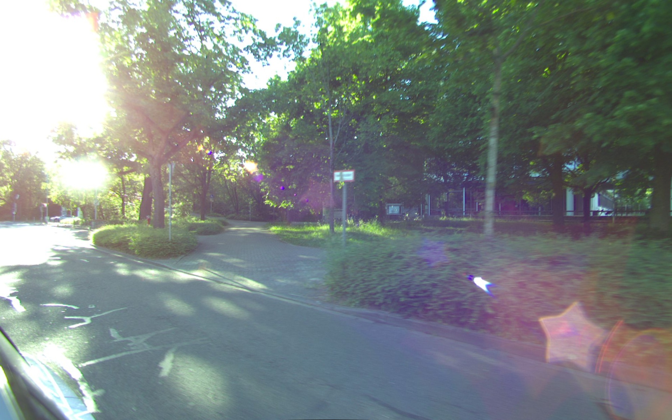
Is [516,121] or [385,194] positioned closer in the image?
[516,121]

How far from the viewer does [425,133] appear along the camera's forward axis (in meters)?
19.3

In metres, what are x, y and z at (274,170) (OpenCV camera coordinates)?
(-3.53, -2.29, 21.83)

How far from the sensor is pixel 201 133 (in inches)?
723

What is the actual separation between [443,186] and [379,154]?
7.02 meters

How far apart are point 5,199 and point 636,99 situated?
106 meters

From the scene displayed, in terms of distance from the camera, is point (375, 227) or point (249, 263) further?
point (375, 227)

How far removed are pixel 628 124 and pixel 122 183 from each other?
175ft

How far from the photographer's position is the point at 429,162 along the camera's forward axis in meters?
25.5

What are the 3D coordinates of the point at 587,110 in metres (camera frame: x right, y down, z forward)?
(5.57, -2.08, 7.60)

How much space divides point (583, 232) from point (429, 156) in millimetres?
11523

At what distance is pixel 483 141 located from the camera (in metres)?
14.8

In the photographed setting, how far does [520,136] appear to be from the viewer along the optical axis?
39.5 feet

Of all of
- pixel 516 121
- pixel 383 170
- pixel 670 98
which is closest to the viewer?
pixel 670 98

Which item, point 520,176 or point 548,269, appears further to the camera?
point 520,176

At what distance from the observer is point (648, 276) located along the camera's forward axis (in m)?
3.68

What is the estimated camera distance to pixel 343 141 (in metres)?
20.6

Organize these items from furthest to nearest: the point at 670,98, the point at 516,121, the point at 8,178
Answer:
the point at 8,178
the point at 516,121
the point at 670,98

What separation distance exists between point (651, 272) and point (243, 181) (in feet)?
125

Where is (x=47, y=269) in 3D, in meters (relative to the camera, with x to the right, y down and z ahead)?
(-7.42, 1.54, 9.15)

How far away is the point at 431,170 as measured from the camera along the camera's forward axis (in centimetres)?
2595

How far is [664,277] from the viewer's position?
356 centimetres

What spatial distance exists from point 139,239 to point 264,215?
32.6 metres
